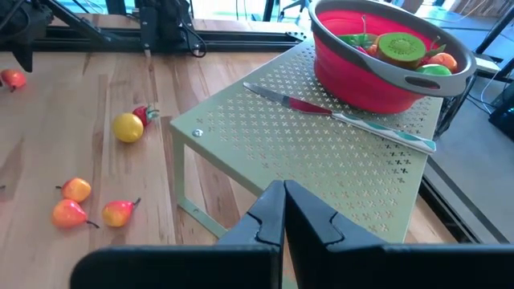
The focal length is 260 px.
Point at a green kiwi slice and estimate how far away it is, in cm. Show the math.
Pixel: (402, 49)
Opposite edges: (378, 41), (423, 56)
Span in pixels = sqrt((423 - 378)^2 + (56 - 41)^2) = 47 px
Physical span ≈ 4.9 cm
Distance = focal length * physical span / span in pixels = 260 * 4.9 / 47 = 27.1 cm
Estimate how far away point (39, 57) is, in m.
0.505
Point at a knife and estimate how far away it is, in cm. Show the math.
Pixel: (420, 144)
Opposite edges: (249, 90), (435, 149)
Span in pixels = sqrt((435 - 249)^2 + (149 - 90)^2) = 195 px
Physical span ≈ 21.9 cm
Distance = focal length * physical span / span in pixels = 260 * 21.9 / 195 = 29.2 cm
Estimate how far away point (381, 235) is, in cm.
21.0
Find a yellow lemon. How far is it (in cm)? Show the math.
Pixel: (127, 124)
Opposite edges: (128, 113), (128, 142)
Span in pixels = 142 - 113 = 29 px
Physical span ≈ 4.5 cm
Distance = focal length * physical span / span in pixels = 260 * 4.5 / 29 = 40.3 cm
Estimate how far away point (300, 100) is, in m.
0.311
